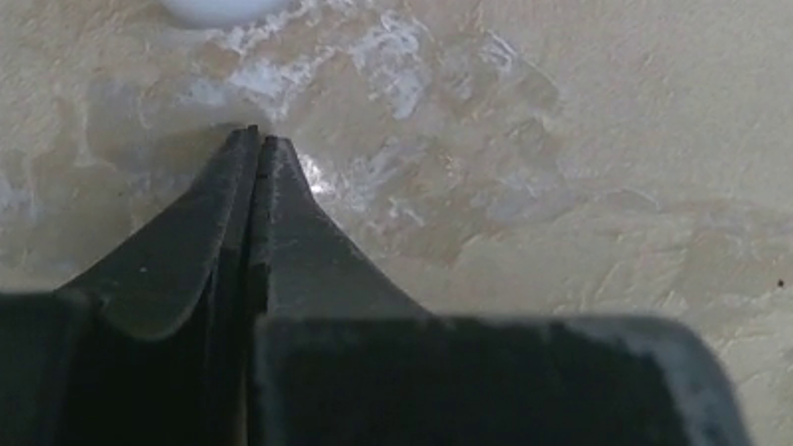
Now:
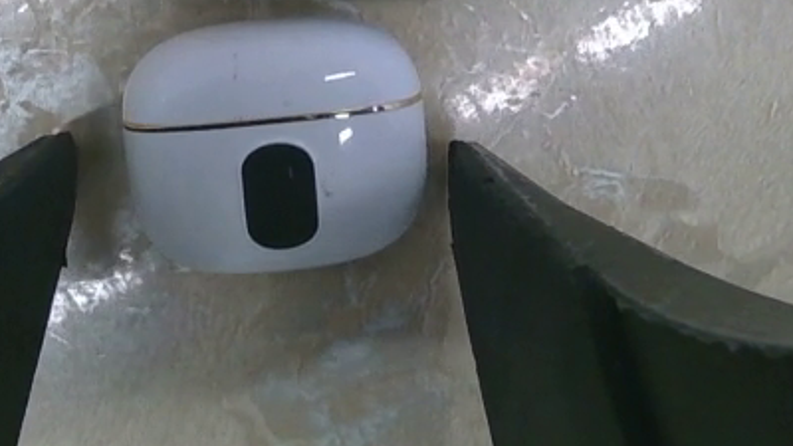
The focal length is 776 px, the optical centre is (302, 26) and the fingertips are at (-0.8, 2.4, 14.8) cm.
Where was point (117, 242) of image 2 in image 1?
out of view
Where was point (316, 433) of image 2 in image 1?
[131, 163]
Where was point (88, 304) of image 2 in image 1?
out of view
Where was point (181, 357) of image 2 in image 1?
[39, 15]
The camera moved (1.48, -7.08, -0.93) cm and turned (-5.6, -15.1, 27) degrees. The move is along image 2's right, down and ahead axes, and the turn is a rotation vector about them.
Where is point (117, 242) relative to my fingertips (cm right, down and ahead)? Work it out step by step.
In image 1: out of view, so can't triangulate
Depth by eye ≈ 15.4 cm
Right of the camera = (x − centre x) × depth ÷ focal length = (117 − 302) × 15.4 ÷ 776 = -3.7 cm
Down from the camera = (y − centre y) × depth ÷ focal length = (242 − 26) × 15.4 ÷ 776 = 4.3 cm
Offset = (right, down, depth) − fingertips = (-3.7, 4.3, 15.4) − (-0.8, 2.4, 14.8) = (-2.9, 1.9, 0.6) cm
Would the fingertips close on that exact spot? maybe
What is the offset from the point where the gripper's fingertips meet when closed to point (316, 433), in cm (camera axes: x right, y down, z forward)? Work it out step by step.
In image 1: (131, 163)
Lens distortion: small
Without the rotation = (131, 163) rotated by (5.6, 15.1, -27) degrees = (393, 101)
Parallax in y = 101 − 433 = -332 px
Pixels from centre = 101 − 26 = 75 px
Depth = (focal length × move down − pixels from centre × move ahead) ÷ parallax = (776 × (-7.08) − 75 × (-0.93)) ÷ (-332) = (-5494.08 − (-69.75)) ÷ (-332) = -5424.33 ÷ (-332) = 16.3 cm
Right of the camera = (x − centre x) × depth ÷ focal length = (316 − 302) × 16.3 ÷ 776 = 0.3 cm
Down from the camera = (y − centre y) × depth ÷ focal length = (433 − 26) × 16.3 ÷ 776 = 8.5 cm
Offset = (right, down, depth) − fingertips = (0.3, 8.5, 16.3) − (-0.8, 2.4, 14.8) = (1.1, 6.1, 1.5) cm
Would the fingertips close on that exact spot? no
